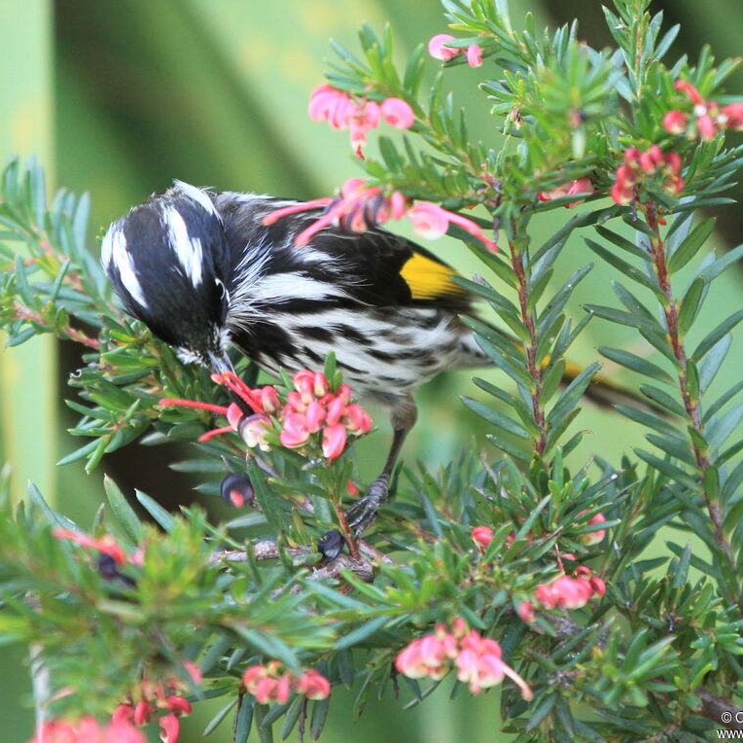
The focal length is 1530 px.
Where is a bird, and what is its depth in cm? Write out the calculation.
Pixel: (293, 300)
Endpoints: (108, 228), (487, 363)
Size in pixels = sqrt((487 - 108)^2 + (363 - 228)^2) = 402 px
True size ≈ 9.2 cm
Depth = focal length * true size / size in pixels = 1530 * 9.2 / 402 = 35.0 cm
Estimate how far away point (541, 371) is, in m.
0.229
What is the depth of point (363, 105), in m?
0.207
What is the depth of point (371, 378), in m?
0.359
